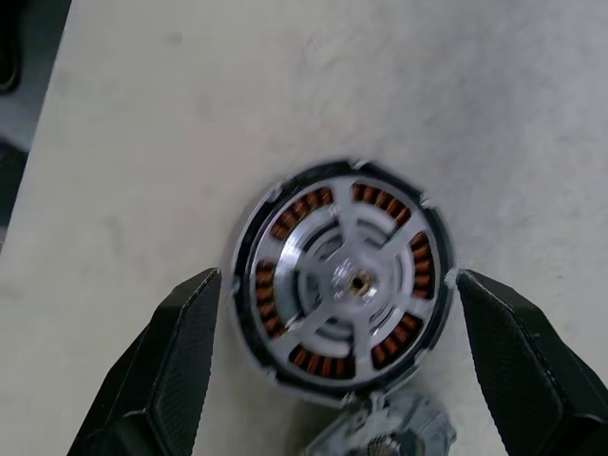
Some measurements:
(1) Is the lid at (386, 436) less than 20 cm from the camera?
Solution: Yes
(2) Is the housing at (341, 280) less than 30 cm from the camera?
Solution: Yes
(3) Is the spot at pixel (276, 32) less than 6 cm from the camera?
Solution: No
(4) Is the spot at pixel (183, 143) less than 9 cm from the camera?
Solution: No
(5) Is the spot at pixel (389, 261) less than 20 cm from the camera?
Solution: Yes
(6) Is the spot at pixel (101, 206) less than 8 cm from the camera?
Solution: No
